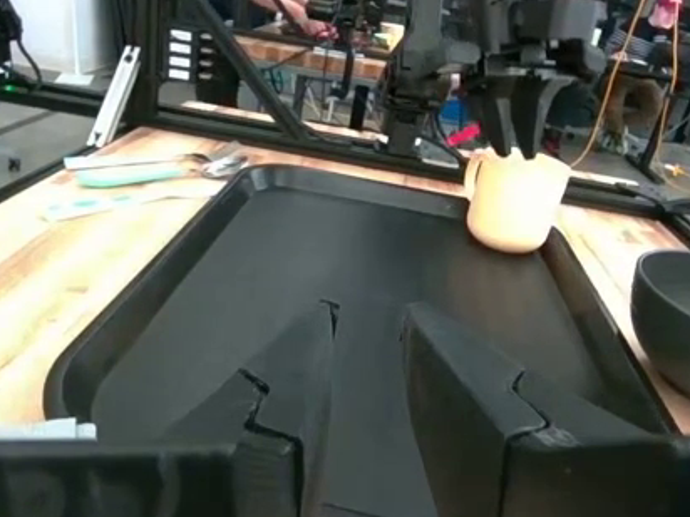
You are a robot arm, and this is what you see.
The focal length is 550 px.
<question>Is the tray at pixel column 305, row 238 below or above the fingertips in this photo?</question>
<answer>above</answer>
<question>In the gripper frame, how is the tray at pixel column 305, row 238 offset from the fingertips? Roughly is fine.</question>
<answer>left: 3 centimetres, down: 13 centimetres, forward: 40 centimetres</answer>
